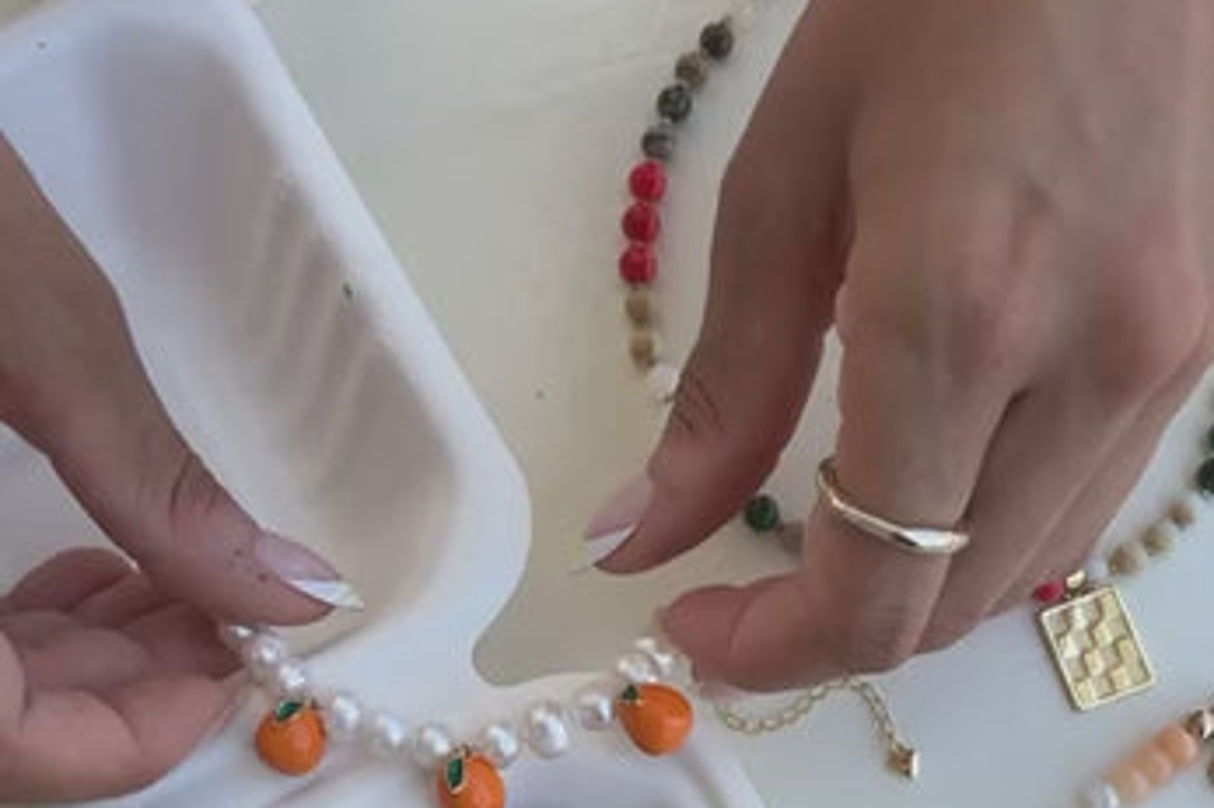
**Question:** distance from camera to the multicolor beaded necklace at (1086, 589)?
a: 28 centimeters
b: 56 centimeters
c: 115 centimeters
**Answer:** b

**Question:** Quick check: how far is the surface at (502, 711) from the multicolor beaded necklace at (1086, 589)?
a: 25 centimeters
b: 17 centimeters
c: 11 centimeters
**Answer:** c

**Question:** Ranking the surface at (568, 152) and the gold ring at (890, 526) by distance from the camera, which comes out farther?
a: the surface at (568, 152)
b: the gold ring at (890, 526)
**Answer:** a

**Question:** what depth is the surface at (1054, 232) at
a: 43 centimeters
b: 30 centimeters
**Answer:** a

